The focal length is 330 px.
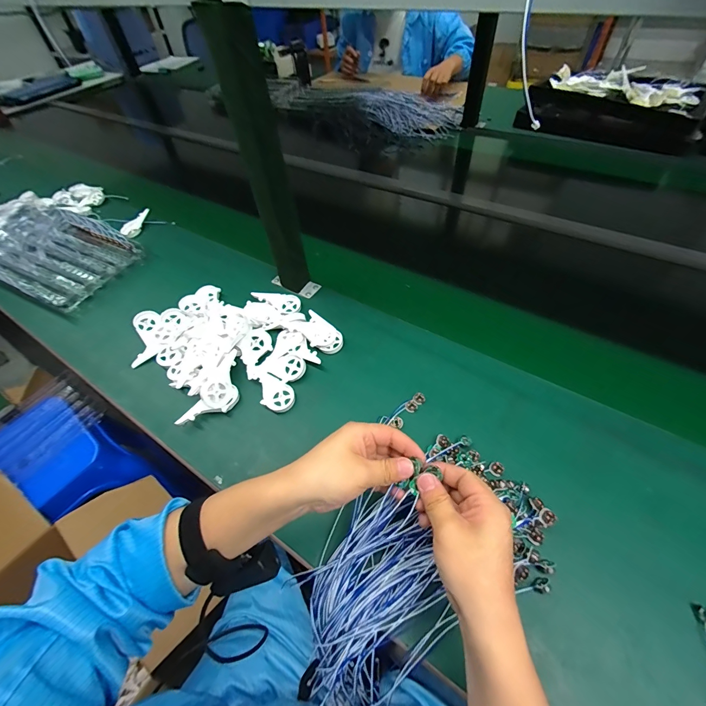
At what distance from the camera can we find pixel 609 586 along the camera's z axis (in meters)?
0.35

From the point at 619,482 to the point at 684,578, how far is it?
0.337ft

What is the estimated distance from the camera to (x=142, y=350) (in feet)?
1.93

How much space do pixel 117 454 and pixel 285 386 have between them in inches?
23.28

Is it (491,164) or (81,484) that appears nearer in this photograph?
(81,484)

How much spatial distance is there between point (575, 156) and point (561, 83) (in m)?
0.21

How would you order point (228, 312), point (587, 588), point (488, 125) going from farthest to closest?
point (488, 125) → point (228, 312) → point (587, 588)

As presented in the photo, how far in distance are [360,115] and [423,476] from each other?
120.7cm

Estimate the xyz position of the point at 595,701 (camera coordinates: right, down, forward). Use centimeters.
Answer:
(22.5, 32.3, 31.0)

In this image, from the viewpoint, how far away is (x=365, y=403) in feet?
1.66

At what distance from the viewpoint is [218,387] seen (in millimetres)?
507

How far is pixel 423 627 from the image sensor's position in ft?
1.13

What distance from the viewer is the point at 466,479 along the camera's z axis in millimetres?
308

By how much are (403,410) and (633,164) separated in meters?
1.13

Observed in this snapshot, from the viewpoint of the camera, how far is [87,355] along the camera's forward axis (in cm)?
60.0

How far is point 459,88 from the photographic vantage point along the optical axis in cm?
123.7

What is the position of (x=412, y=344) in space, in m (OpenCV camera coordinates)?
(0.104, -0.015, 0.579)

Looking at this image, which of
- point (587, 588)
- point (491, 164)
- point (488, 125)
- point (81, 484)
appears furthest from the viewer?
point (491, 164)

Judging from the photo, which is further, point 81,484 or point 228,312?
point 81,484

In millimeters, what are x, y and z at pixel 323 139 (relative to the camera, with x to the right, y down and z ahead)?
(-102, -755, 1181)

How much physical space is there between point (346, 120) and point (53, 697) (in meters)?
1.37

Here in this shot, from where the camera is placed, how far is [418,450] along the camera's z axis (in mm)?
337

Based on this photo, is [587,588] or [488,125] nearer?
[587,588]
